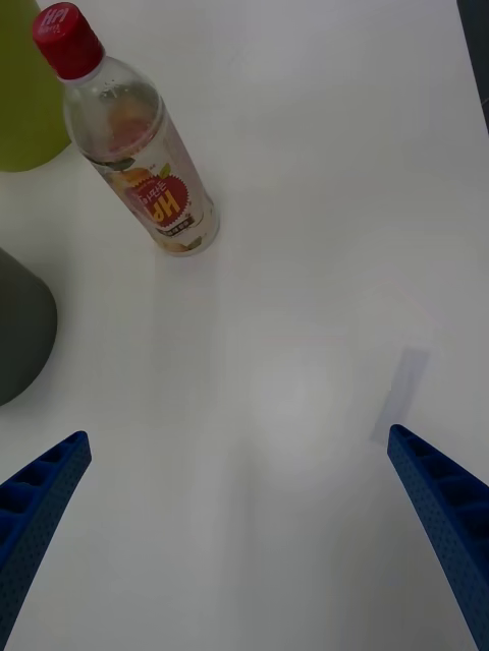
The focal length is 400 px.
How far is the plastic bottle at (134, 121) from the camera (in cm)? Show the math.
Real size ≈ 6.5 cm
Edges: (86, 158), (162, 100)
Apparent size = √((162 - 86)² + (158 - 100)²) = 96 px
Depth = focal length · real size / apparent size = 400 · 6.5 / 96 = 27.1 cm
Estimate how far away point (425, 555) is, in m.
0.28
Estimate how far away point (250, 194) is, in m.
0.40
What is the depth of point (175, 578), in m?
0.31
